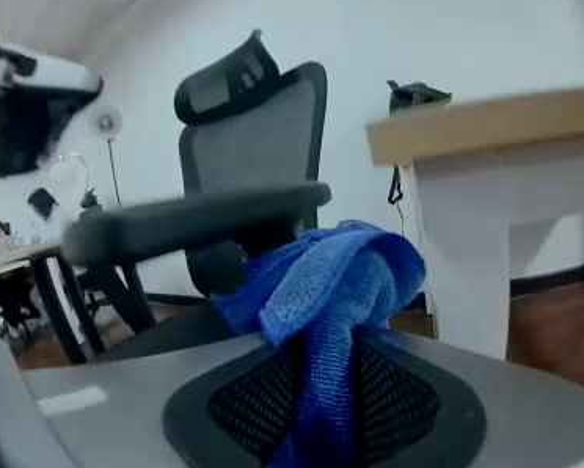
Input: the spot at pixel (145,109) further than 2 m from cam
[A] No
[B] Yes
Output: A
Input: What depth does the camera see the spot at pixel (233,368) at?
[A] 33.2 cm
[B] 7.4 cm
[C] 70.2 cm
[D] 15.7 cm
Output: B
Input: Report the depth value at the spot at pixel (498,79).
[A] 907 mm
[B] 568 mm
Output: B
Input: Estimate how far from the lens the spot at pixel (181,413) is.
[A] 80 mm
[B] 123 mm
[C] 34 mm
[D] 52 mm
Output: D
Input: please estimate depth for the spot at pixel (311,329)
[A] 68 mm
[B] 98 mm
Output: B
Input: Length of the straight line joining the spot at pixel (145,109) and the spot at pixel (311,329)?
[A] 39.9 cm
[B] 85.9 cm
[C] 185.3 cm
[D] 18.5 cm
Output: C
